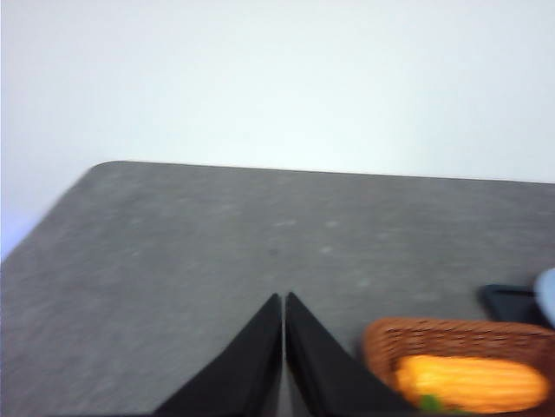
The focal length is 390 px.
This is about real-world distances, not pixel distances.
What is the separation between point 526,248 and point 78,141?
822 mm

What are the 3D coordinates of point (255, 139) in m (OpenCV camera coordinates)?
(-0.066, -0.137, 0.787)

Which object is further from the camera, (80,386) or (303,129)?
(303,129)

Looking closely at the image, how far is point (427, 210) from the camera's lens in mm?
710

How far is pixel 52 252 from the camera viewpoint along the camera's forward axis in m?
0.535

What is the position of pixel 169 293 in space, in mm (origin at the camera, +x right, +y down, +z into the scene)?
(-146, 104, 484)

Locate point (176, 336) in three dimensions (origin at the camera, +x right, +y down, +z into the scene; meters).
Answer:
(-0.121, 0.139, 0.428)

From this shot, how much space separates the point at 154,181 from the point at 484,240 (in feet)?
1.912

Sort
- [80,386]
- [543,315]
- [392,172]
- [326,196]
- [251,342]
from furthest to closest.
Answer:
[392,172], [326,196], [543,315], [80,386], [251,342]

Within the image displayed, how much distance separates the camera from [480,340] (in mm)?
386

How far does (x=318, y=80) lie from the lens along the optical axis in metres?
0.733

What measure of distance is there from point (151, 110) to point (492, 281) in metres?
0.644

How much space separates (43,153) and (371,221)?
0.648 meters

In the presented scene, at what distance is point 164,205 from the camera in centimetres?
66.2

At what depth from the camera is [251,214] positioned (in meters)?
0.659

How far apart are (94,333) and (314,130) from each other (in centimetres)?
52.6

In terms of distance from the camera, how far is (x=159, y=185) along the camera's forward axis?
28.45 inches

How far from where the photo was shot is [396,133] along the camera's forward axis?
0.791 metres

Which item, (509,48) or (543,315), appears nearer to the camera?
(543,315)

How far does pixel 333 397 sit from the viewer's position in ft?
0.237

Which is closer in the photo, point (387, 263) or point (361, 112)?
point (387, 263)

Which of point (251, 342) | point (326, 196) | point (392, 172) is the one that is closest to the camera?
point (251, 342)

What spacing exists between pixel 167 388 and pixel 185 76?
542 mm
